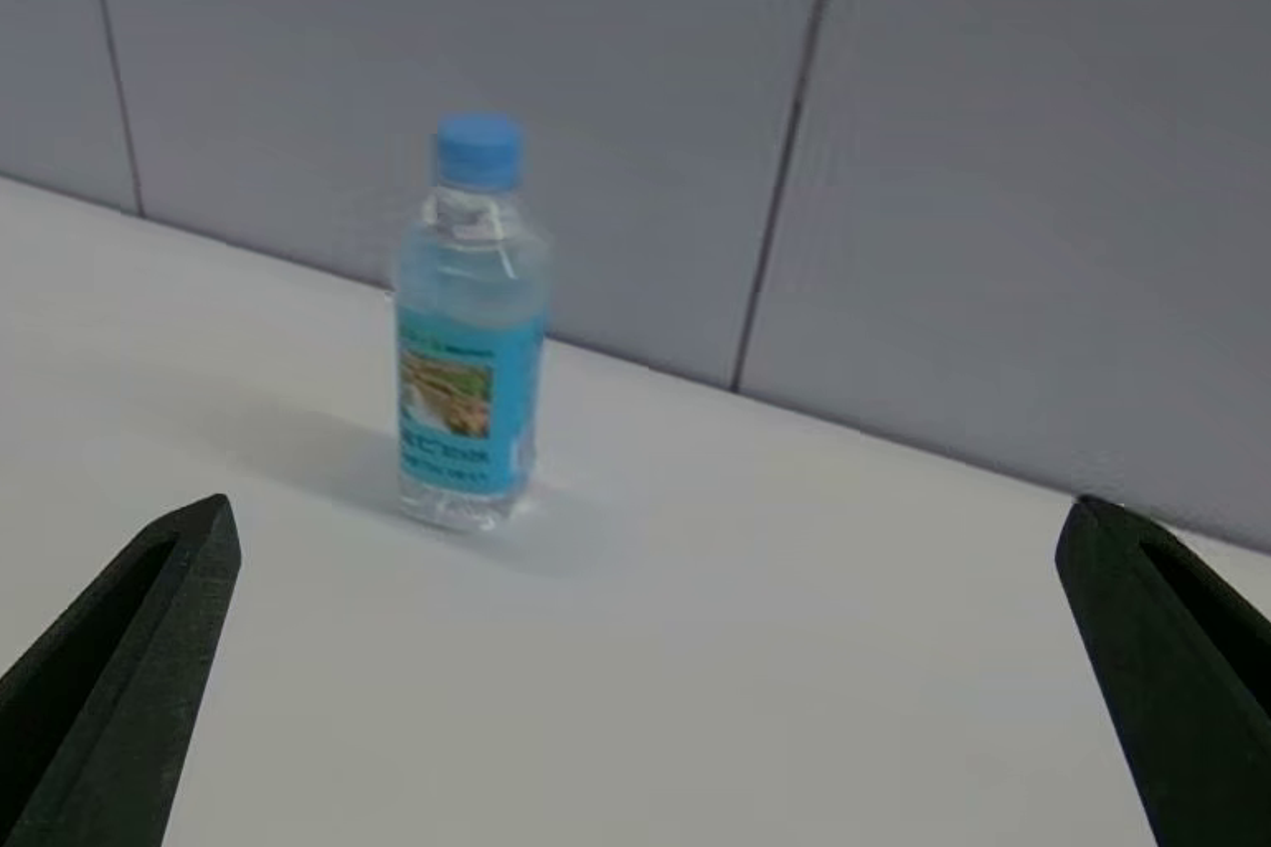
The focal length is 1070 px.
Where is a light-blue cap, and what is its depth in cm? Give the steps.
Position in the image: (481, 137)
Edges: (434, 152), (522, 152)
Apparent span = 522 - 434 = 88 px
Real span ≈ 3.1 cm
Distance = focal length · real span / apparent span = 1070 · 3.1 / 88 = 37.7 cm
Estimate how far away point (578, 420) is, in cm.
55.3
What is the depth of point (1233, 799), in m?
0.09
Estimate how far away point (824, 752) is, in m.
0.40
